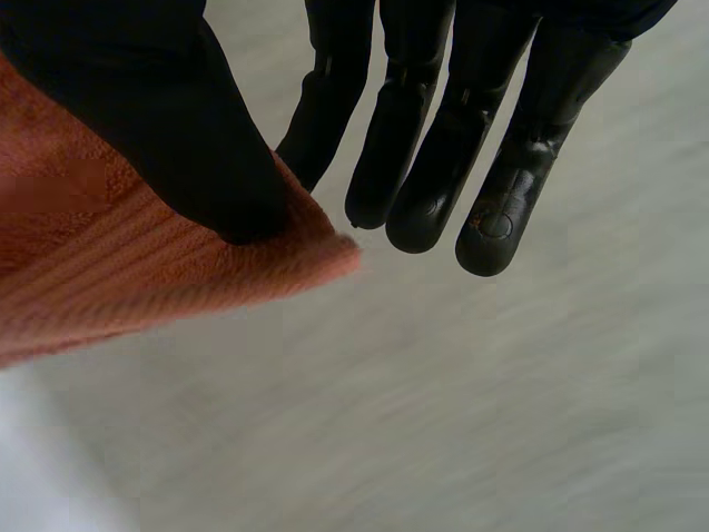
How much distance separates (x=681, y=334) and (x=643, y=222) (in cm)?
14.9

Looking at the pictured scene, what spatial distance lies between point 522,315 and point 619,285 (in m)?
0.130

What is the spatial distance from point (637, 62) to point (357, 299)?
45.6 cm

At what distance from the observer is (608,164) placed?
0.541 meters

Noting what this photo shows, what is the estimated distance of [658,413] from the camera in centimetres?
54.5

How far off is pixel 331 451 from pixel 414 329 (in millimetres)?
173

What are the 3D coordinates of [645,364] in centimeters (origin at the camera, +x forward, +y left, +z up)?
(54.4, -36.0, -12.2)

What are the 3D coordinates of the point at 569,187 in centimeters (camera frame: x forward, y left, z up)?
(53.7, -26.3, 9.6)

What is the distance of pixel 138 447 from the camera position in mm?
498

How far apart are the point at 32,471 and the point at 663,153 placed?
830 millimetres

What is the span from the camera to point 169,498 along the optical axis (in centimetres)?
50.1

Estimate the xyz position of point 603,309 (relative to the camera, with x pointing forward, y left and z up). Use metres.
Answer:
(0.540, -0.307, -0.054)

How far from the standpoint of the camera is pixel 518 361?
1.744 ft

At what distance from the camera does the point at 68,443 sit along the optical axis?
0.493 metres

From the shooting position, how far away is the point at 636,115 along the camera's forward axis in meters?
0.543

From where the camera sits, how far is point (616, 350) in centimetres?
54.1

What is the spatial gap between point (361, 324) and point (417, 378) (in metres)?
0.094

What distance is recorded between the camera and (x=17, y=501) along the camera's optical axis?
439 millimetres
